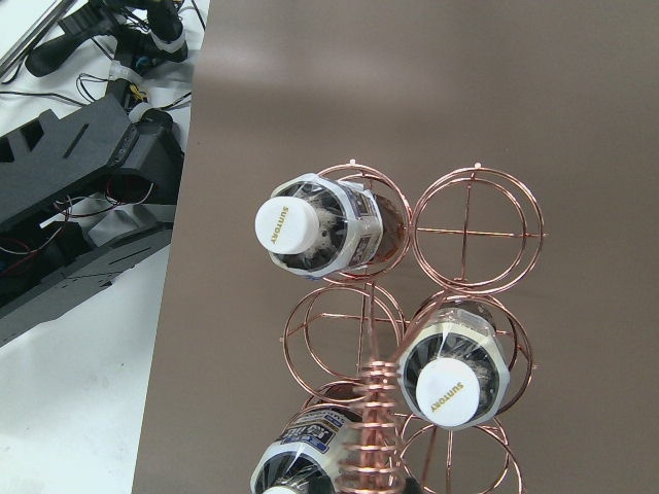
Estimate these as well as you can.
depth of pixel <42, 297> ... 0.529 metres
distance camera to pixel <219, 125> ... 0.531 metres
camera range to pixel <174, 349> ... 0.542 metres
camera-to-pixel <627, 306> distance ... 0.488 metres
pixel <46, 197> depth (from camera) ... 0.489 metres
camera depth of pixel <50, 128> ... 0.546 metres
